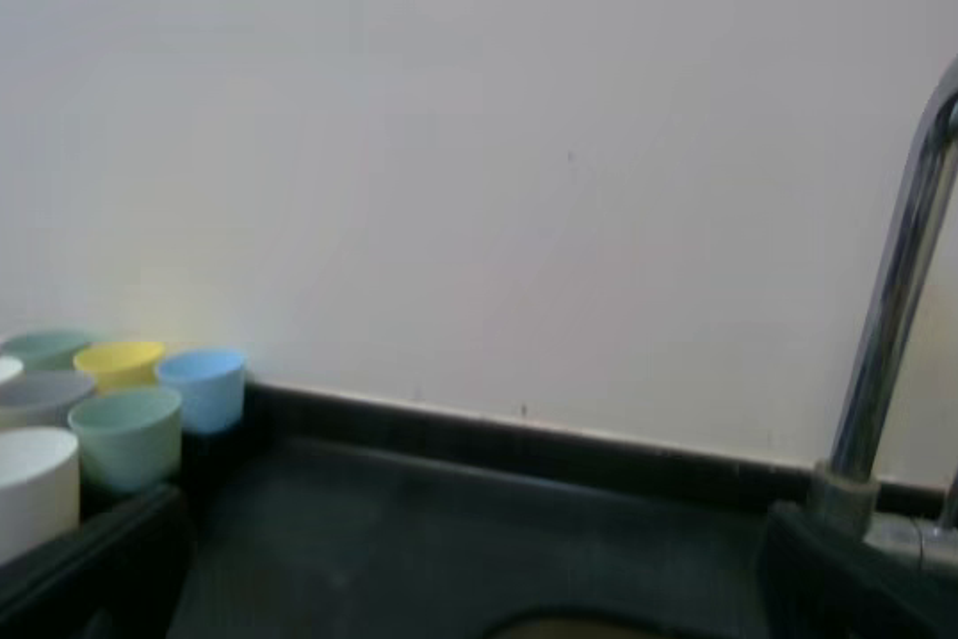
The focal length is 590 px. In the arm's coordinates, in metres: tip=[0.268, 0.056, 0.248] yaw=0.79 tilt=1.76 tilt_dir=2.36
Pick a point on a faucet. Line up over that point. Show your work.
Faucet: at (910, 267)
Spot straight below the gripper: below the image
Gap right in the image ≈ 0.239 m
Gap up in the image ≈ 0.238 m
Image right, in the arm's axes = (cos(yaw), sin(yaw)) = (cos(0.79), sin(0.79)) = (0.704, 0.710)
Image up, in the arm's axes = (-sin(yaw), cos(yaw)) = (-0.710, 0.704)
Move = gap right × image right + gap up × image up = 0.239 × (0.704, 0.710) + 0.238 × (-0.710, 0.704) = (-0.001, 0.337) m
Target = tip + move = (0.268, 0.056) + (-0.001, 0.337) = (0.267, 0.393) m
Length of the move = √((-0.001)² + 0.337²) = 0.337 m
Already lined up (within 0.02 m)? 0.337 ≥ 0.02, so no
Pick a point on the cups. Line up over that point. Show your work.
Cups: at (127, 438)
Spot straight below the gripper: below the image
Gap right in the image ≈ -0.254 m
Gap up in the image ≈ 0.280 m
Image right, in the arm's axes = (cos(yaw), sin(yaw)) = (cos(0.79), sin(0.79)) = (0.704, 0.710)
Image up, in the arm's axes = (-sin(yaw), cos(yaw)) = (-0.710, 0.704)
Move = gap right × image right + gap up × image up = -0.254 × (0.704, 0.710) + 0.280 × (-0.710, 0.704) = (-0.378, 0.017) m
Target = tip + move = (0.268, 0.056) + (-0.378, 0.017) = (-0.110, 0.073) m
Length of the move = √((-0.378)² + 0.017²) = 0.378 m
Already lined up (within 0.02 m)? 0.378 ≥ 0.02, so no
